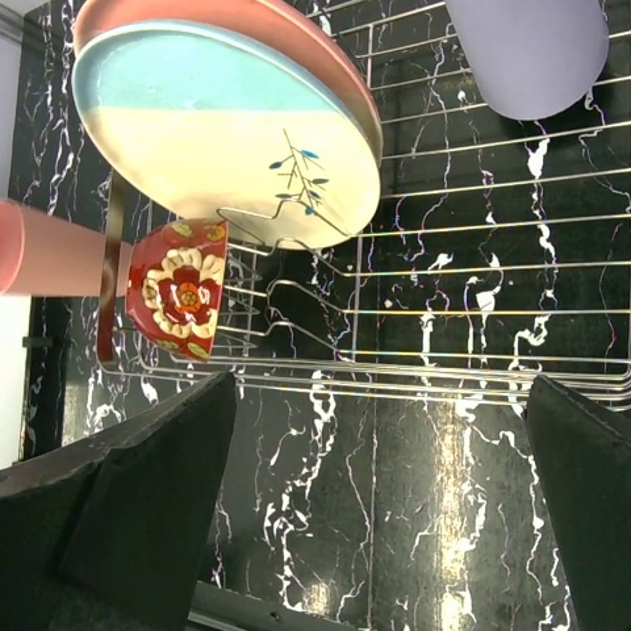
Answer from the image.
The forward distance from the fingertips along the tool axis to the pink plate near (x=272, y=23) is twenty-one centimetres.
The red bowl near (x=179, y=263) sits twenty-six centimetres from the gripper's fingertips.
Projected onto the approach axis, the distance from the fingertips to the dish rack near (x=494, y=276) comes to nineteen centimetres.
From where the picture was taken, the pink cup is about forty-five centimetres away.
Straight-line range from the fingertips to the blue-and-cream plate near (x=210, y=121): twenty-five centimetres.
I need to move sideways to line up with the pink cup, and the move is thirty centimetres left.
